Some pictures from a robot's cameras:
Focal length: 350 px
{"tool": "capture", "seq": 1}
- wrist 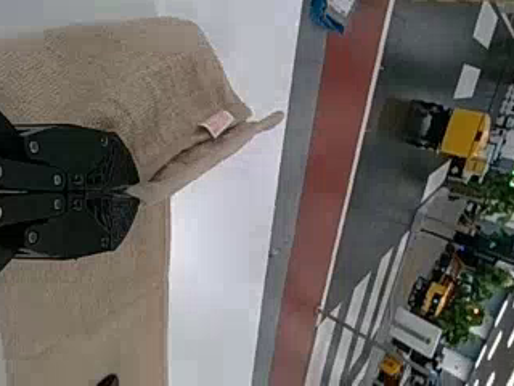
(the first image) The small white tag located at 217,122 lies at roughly 0.39 metres from the camera.
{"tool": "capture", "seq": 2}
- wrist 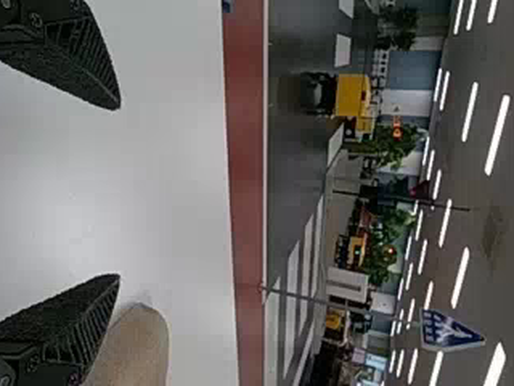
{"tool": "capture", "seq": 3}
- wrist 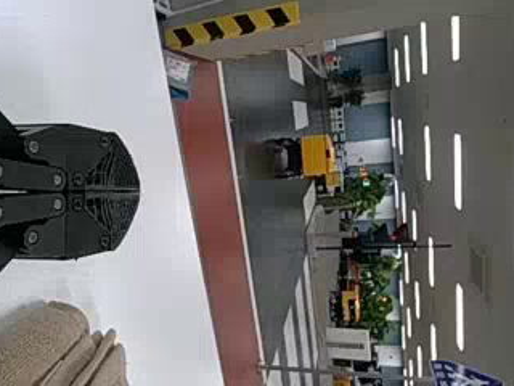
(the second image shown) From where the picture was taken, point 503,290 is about 4.42 metres away.
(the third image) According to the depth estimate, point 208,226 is 2.65 metres from the camera.
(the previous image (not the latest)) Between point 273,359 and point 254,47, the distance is 3.83 metres.
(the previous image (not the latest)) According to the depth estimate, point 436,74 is 12.87 metres from the camera.
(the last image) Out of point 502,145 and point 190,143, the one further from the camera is point 502,145.
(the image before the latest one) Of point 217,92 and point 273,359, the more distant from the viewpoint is point 273,359.
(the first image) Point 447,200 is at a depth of 8.17 metres.
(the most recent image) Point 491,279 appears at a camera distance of 4.71 metres.
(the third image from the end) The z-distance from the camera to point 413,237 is 6.61 metres.
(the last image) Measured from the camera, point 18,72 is 0.25 metres away.
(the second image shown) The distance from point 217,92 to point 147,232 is 0.23 metres.
